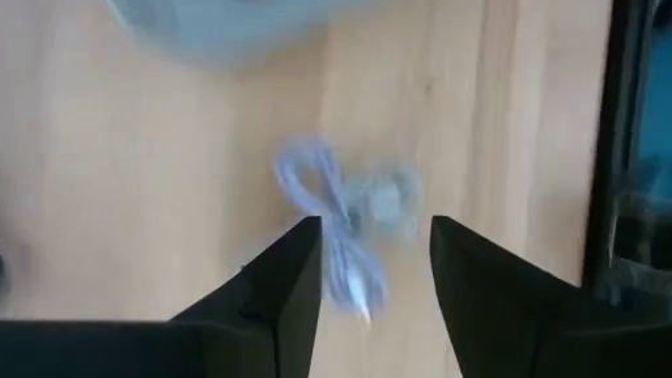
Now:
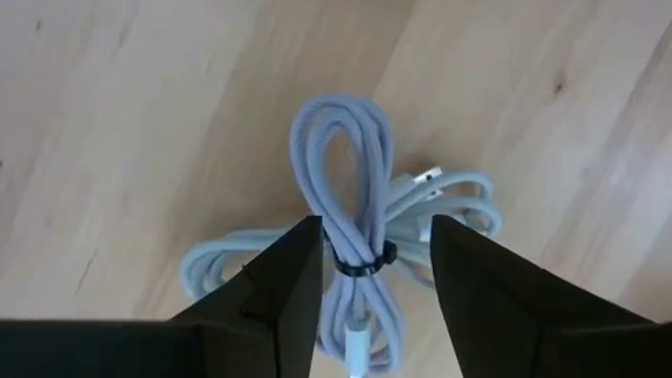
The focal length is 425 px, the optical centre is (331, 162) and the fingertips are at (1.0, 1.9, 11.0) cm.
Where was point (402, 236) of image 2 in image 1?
[357, 201]
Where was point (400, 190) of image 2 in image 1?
[348, 182]
